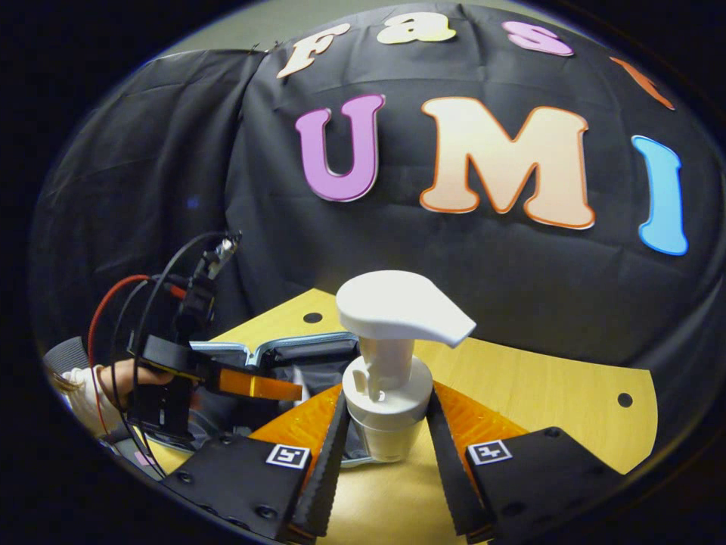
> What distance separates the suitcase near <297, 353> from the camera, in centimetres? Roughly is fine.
Estimated at 47 cm.
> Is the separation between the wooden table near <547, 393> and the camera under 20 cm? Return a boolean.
false
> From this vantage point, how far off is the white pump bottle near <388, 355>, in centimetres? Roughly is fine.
9 cm.
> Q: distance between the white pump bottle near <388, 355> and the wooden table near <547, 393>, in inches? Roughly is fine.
The distance is about 19 in.
